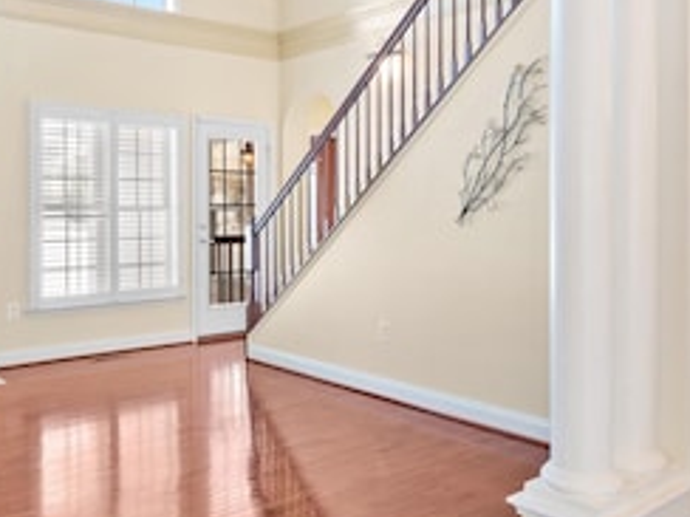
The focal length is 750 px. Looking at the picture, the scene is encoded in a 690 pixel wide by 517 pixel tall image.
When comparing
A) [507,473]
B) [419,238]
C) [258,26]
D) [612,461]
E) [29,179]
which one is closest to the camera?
[612,461]

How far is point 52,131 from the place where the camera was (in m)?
6.22

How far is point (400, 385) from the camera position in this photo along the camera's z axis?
4984mm

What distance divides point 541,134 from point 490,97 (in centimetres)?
41

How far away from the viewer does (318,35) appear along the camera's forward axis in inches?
293

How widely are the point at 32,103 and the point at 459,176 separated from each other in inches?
147

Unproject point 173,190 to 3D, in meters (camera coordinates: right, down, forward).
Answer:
(-1.63, -0.66, 7.07)

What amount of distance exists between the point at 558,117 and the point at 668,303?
84 cm

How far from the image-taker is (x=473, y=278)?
176 inches

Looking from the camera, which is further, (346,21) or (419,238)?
(346,21)

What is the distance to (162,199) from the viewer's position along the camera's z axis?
7018 millimetres

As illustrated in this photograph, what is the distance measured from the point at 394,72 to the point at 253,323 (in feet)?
8.04

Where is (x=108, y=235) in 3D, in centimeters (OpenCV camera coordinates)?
(-211, -21, 664)

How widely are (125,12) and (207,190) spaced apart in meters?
1.81

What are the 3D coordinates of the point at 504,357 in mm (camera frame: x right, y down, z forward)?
(907, 553, 4378)

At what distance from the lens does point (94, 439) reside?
14.1ft

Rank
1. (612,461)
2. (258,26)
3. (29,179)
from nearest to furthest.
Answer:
(612,461) < (29,179) < (258,26)

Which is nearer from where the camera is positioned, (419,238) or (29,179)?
(419,238)

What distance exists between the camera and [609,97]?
2.53m

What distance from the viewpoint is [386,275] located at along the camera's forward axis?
16.5 feet

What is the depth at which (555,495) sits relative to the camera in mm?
2570

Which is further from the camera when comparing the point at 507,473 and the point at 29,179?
the point at 29,179

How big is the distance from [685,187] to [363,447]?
2179 mm
